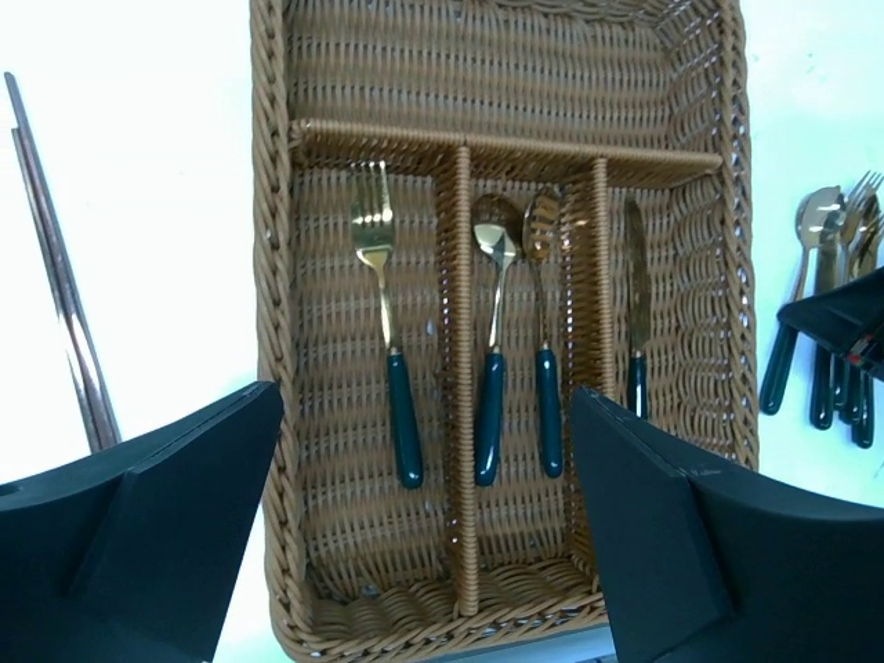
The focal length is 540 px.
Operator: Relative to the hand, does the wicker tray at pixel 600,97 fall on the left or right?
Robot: That's right.
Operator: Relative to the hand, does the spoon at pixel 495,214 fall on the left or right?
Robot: That's right.
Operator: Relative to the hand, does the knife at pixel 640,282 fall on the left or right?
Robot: That's right.
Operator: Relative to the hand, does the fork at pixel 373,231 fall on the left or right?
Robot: That's left.
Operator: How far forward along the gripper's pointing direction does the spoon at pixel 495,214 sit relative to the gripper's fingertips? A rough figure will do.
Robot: 20 centimeters from the fingertips.
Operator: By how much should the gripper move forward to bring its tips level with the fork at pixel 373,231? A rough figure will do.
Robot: 17 centimeters.
